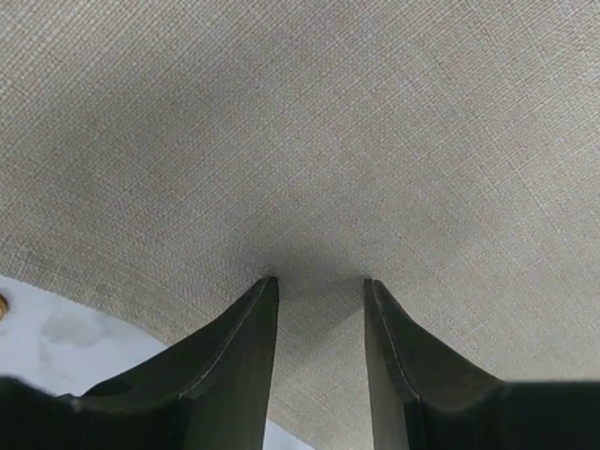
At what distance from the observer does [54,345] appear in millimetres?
164

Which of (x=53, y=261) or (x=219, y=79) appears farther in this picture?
(x=53, y=261)

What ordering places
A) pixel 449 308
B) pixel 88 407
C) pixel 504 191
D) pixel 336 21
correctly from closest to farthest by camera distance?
pixel 88 407 → pixel 336 21 → pixel 504 191 → pixel 449 308

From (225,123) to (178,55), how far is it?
0.061ft

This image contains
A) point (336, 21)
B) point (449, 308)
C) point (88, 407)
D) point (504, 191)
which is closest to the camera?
point (88, 407)

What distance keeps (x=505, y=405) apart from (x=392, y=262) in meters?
0.12

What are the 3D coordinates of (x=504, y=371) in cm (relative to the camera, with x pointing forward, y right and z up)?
(17.1, 7.0, -5.0)

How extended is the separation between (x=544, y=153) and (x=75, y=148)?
120mm

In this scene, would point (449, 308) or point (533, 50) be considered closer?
point (533, 50)

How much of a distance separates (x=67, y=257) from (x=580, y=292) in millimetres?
153

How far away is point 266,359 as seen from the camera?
0.13 metres

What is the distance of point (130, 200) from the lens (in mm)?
139

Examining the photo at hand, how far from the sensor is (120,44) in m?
0.12

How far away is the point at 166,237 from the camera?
0.14 meters

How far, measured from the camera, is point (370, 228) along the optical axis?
0.14 m

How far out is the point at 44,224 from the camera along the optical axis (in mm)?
143

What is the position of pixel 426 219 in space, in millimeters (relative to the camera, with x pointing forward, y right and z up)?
(141, 35, 2)

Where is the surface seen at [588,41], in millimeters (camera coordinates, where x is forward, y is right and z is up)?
(117, 69, 44)

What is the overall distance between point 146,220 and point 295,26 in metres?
0.06

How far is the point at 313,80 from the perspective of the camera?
12.3 centimetres

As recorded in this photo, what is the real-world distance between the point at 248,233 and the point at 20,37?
7.0 centimetres

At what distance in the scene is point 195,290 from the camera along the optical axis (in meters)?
0.15

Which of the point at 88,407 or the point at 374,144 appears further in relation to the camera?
the point at 374,144
